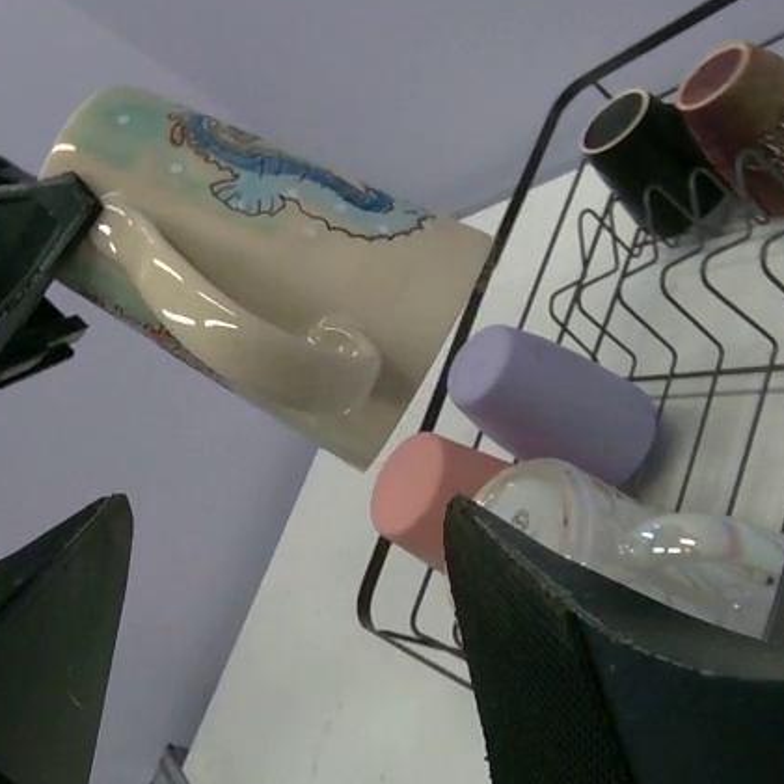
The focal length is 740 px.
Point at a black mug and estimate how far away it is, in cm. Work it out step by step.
Location: (648, 136)
Endpoints: (608, 103), (698, 222)
Size in pixels = sqrt((698 - 608)^2 + (222 - 103)^2) = 149 px
Actual size ≈ 9.7 cm
Distance = focal length * actual size / size in pixels = 740 * 9.7 / 149 = 48.2 cm
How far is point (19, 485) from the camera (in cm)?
81.4
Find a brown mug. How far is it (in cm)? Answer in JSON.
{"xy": [760, 99], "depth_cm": 37.1}
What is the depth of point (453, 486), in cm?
36.1
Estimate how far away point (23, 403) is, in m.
0.818
